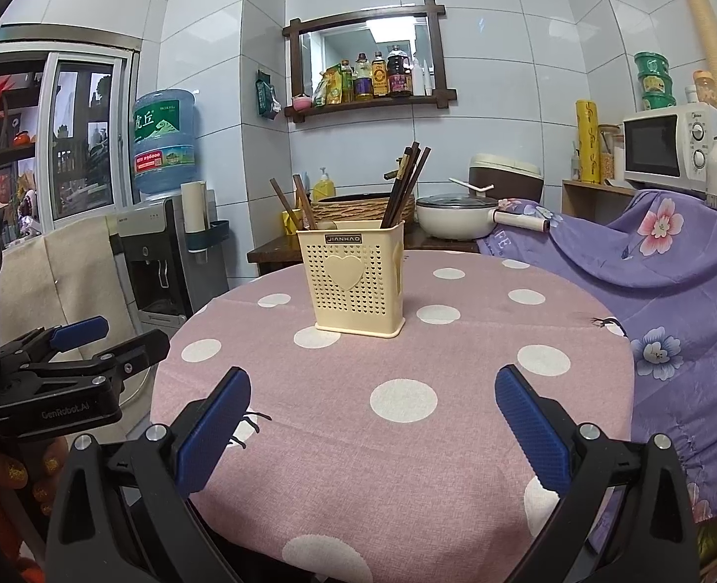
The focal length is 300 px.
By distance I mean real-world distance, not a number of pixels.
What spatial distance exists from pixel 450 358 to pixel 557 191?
1.246m

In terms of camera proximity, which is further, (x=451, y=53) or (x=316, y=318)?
(x=451, y=53)

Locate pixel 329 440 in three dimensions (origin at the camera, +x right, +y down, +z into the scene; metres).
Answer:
(-0.029, 0.141, 0.262)

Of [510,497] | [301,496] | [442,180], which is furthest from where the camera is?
[442,180]

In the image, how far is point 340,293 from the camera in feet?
1.427

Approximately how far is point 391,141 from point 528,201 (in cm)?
67.3

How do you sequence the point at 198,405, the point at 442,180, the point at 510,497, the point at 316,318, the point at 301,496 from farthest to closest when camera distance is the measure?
1. the point at 442,180
2. the point at 316,318
3. the point at 301,496
4. the point at 510,497
5. the point at 198,405

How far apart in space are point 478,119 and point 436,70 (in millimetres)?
291

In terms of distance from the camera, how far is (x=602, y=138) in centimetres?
83.3

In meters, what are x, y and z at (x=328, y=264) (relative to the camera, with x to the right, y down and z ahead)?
(-0.042, -0.038, 0.422)

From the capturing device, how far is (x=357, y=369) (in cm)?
36.7

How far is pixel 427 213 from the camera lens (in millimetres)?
929

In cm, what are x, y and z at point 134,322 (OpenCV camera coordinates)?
(-94.1, 13.9, 101.4)

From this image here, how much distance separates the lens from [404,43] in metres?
1.051

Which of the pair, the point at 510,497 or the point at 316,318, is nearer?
the point at 510,497

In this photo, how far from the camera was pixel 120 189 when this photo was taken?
3.050ft

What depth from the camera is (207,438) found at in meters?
0.075

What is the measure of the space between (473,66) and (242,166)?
1094mm

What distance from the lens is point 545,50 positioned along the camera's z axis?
875mm

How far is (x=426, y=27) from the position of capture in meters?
0.982

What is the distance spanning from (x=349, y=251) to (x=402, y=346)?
0.481 feet

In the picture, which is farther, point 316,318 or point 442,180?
point 442,180

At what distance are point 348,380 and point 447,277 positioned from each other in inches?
14.84
